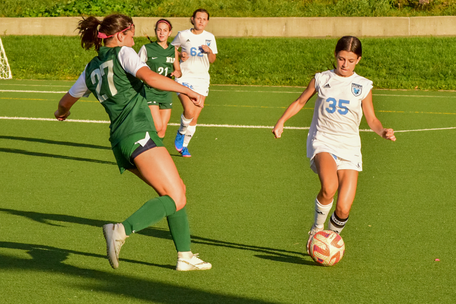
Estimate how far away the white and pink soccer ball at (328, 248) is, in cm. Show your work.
Endpoints: (306, 248), (345, 248)
Actual size: about 30.3 cm
Size in the image = 345 - 306 = 39 px
Focal length: about 1140 px
Depth = focal length * actual size / size in the image = 1140 * 30.3 / 39 = 885.7 cm
